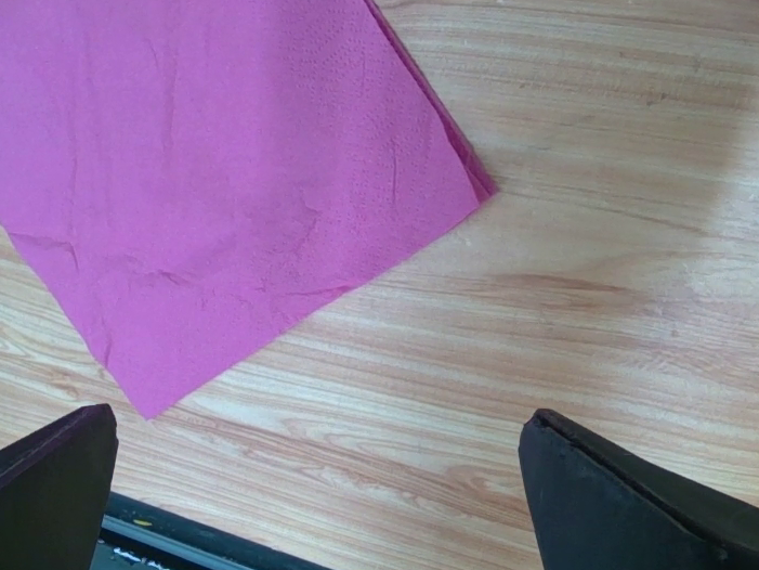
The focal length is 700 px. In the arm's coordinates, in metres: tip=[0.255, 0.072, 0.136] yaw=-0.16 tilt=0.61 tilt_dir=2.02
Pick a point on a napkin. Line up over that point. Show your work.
Napkin: at (184, 167)
Going straight down, the gripper lands at: (442, 268)
Error right in the image ≈ -0.106 m
Error up in the image ≈ 0.033 m
Image right, in the arm's axes = (cos(yaw), sin(yaw)) = (cos(-0.16), sin(-0.16)) = (0.987, -0.159)
Image up, in the arm's axes = (-sin(yaw), cos(yaw)) = (0.159, 0.987)
Move = error right * image right + error up * image up = -0.106 * (0.987, -0.159) + 0.033 * (0.159, 0.987) = (-0.099, 0.049) m
New position = tip + move = (0.255, 0.072) + (-0.099, 0.049) = (0.156, 0.121) m
Length of the move = sqrt((-0.099)^2 + 0.049^2) = 0.110 m
Already lined up (within 0.02 m)? 0.110 >= 0.02, so no
